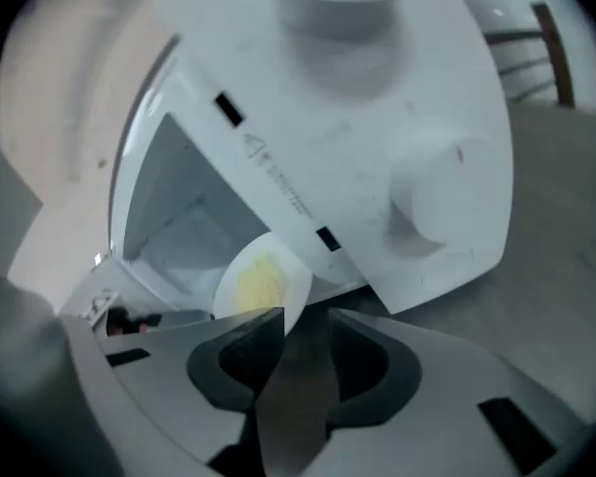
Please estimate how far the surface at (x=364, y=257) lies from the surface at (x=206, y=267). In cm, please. Approximately 38.4 cm.
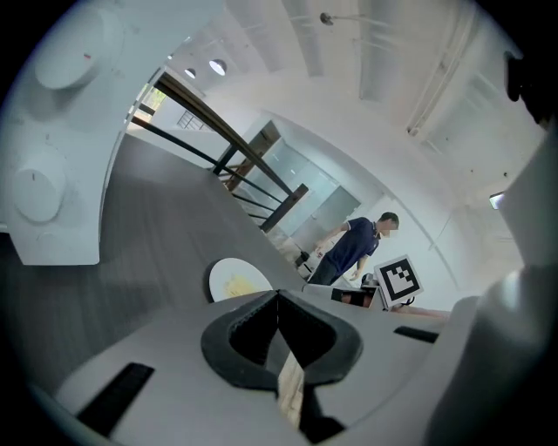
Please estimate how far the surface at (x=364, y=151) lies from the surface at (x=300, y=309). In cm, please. Approximately 277.5 cm.
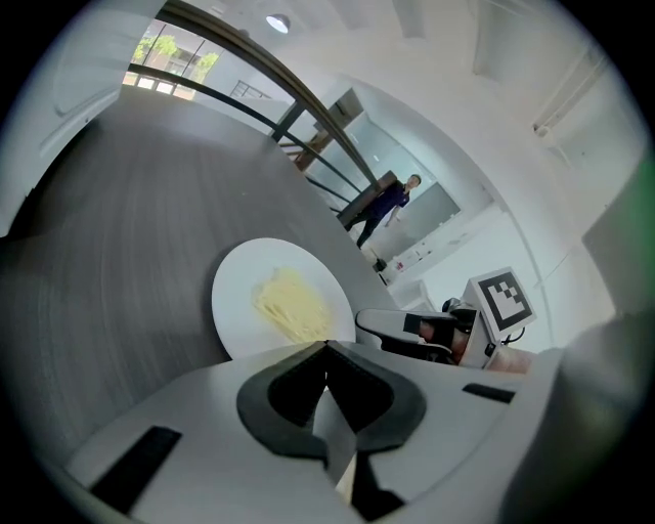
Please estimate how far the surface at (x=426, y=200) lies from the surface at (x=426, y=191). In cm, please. Approximately 20.8 cm.
